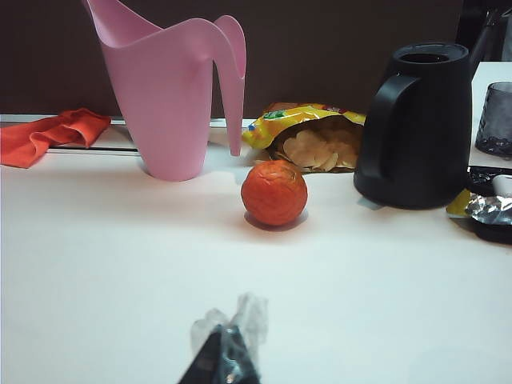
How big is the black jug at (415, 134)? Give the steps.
Actual span: about 20.3 cm
Edges: (406, 207), (427, 43)
Span in the image = sqrt((427 - 406)^2 + (207 - 43)^2) = 165 px
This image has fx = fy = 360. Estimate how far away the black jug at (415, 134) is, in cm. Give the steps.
Depth = focal length * actual span / span in the image = 360 * 20.3 / 165 = 44.3 cm
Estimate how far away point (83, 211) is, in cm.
45.6
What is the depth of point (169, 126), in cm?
47.0
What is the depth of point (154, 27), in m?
0.517
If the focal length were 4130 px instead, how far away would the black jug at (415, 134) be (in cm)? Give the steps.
Depth = focal length * actual span / span in the image = 4130 * 20.3 / 165 = 508.1 cm
